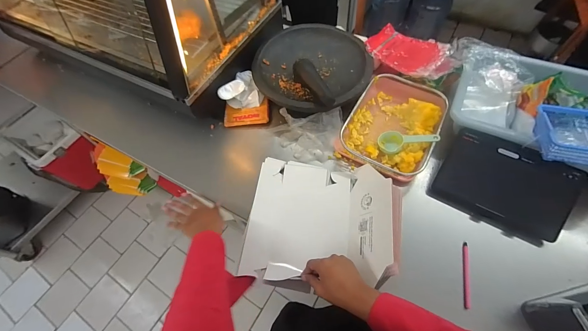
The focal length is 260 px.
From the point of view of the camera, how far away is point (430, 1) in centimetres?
164.3

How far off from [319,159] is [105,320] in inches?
50.88

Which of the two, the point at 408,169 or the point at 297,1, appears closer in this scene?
the point at 408,169

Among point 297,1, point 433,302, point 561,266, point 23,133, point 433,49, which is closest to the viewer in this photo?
point 561,266

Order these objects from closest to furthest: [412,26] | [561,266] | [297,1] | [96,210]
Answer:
[561,266], [297,1], [96,210], [412,26]

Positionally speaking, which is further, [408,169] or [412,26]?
[412,26]

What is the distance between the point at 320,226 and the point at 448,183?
1.026 feet

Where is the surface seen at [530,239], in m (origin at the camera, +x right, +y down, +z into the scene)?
(0.503, 0.157, 0.561)

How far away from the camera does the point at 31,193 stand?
1.413m

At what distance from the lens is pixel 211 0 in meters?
0.615

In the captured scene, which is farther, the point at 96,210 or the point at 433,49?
the point at 96,210

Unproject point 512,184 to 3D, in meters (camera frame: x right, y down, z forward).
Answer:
(0.470, 0.040, 0.567)

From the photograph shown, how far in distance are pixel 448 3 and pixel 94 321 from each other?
2.600 m

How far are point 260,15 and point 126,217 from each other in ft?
4.251

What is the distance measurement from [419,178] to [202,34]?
2.161 feet

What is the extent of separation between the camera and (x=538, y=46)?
159.0cm

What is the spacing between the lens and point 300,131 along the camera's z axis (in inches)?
28.09

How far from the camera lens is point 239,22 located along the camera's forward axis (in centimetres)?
77.6

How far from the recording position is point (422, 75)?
0.693 m

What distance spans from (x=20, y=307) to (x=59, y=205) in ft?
1.602

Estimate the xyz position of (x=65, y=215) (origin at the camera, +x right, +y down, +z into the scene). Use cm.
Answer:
(-121.0, 26.4, 139.5)

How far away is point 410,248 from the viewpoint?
2.209ft

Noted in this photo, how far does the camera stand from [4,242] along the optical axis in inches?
46.76
